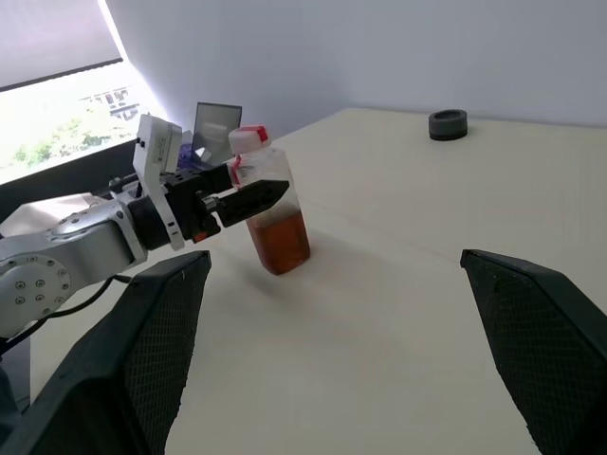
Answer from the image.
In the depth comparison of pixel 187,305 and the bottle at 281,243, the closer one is pixel 187,305.
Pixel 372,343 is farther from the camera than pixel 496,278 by 22.5 cm.
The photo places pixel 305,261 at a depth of 43.5 cm.
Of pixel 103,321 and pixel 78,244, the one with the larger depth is pixel 78,244.
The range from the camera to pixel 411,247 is 41.0 cm.
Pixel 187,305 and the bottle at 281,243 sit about 33.0 cm from each other.
